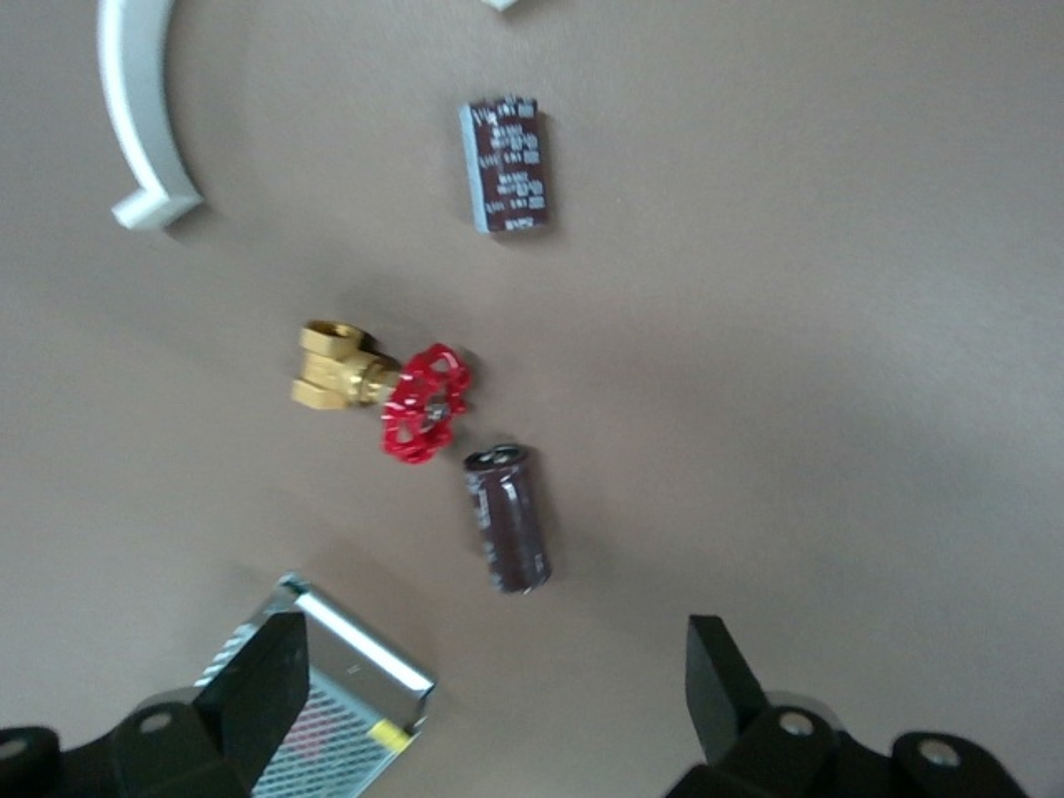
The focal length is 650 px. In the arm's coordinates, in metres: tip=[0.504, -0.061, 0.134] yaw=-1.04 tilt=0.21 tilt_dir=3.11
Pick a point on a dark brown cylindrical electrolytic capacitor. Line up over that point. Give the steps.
Dark brown cylindrical electrolytic capacitor: at (496, 472)
Where the gripper would land: (548, 461)
Offset right in the picture: about -0.020 m
Offset up in the picture: about 0.003 m
Picture right, in the arm's axes = (cos(yaw), sin(yaw)) = (cos(-1.04), sin(-1.04)) = (0.506, -0.862)
Picture up, in the arm's axes = (-sin(yaw), cos(yaw)) = (0.862, 0.506)
Move = offset right * picture right + offset up * picture up = -0.020 * (0.506, -0.862) + 0.003 * (0.862, 0.506) = (-0.008, 0.019) m
Target = tip + move = (0.504, -0.061) + (-0.008, 0.019) = (0.496, -0.042) m
Length of the move = sqrt((-0.008)^2 + 0.019^2) = 0.021 m
Lined up before moving (within 0.02 m)? 0.021 >= 0.02, so no
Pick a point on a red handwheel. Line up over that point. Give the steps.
Red handwheel: at (423, 406)
Where the gripper would land: (548, 461)
Offset right in the picture: about -0.045 m
Offset up in the picture: about 0.038 m
Picture right, in the arm's axes = (cos(yaw), sin(yaw)) = (cos(-1.04), sin(-1.04)) = (0.506, -0.862)
Picture up, in the arm's axes = (-sin(yaw), cos(yaw)) = (0.862, 0.506)
Move = offset right * picture right + offset up * picture up = -0.045 * (0.506, -0.862) + 0.038 * (0.862, 0.506) = (0.010, 0.058) m
Target = tip + move = (0.504, -0.061) + (0.010, 0.058) = (0.514, -0.003) m
Length of the move = sqrt(0.010^2 + 0.058^2) = 0.059 m
Lined up before moving (within 0.02 m)? 0.059 >= 0.02, so no
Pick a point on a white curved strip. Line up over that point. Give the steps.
White curved strip: at (130, 42)
Where the gripper would land: (548, 461)
Offset right in the picture: about -0.158 m
Offset up in the picture: about 0.176 m
Picture right, in the arm's axes = (cos(yaw), sin(yaw)) = (cos(-1.04), sin(-1.04)) = (0.506, -0.862)
Picture up, in the arm's axes = (-sin(yaw), cos(yaw)) = (0.862, 0.506)
Move = offset right * picture right + offset up * picture up = -0.158 * (0.506, -0.862) + 0.176 * (0.862, 0.506) = (0.072, 0.225) m
Target = tip + move = (0.504, -0.061) + (0.072, 0.225) = (0.576, 0.164) m
Length of the move = sqrt(0.072^2 + 0.225^2) = 0.236 m
Lined up before moving (within 0.02 m)? 0.236 >= 0.02, so no
